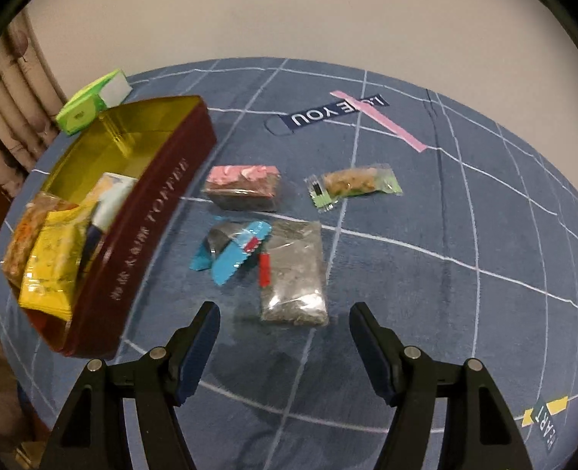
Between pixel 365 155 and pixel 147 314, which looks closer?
pixel 147 314

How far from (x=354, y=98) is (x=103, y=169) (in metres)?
0.32

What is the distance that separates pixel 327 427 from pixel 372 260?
0.367ft

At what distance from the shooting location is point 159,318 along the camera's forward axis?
13.6 cm

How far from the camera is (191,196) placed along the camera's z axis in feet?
0.60

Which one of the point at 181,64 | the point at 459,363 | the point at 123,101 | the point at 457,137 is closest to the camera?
the point at 459,363

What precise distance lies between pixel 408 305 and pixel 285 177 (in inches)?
5.23

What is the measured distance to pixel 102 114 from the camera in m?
0.20

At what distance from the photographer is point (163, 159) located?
147mm

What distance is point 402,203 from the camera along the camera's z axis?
0.17 meters

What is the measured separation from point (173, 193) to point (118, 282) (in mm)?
82

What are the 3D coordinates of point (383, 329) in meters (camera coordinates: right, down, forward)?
(0.039, 0.038, 0.085)

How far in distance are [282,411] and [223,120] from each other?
0.880ft

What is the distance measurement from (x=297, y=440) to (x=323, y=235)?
137 mm

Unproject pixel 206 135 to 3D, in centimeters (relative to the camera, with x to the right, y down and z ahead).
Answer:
(-7.5, -9.2, 19.4)

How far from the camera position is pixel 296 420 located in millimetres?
106

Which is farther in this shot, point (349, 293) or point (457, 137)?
point (457, 137)

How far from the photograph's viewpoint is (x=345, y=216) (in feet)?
0.55

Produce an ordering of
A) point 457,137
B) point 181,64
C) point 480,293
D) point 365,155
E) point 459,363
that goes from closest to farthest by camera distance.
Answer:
point 459,363 < point 480,293 < point 365,155 < point 457,137 < point 181,64

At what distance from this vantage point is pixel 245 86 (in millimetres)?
266

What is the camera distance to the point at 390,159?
0.20 metres

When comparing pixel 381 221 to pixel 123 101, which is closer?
pixel 381 221

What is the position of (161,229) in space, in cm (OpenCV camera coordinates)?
(-9.9, -0.5, 16.4)
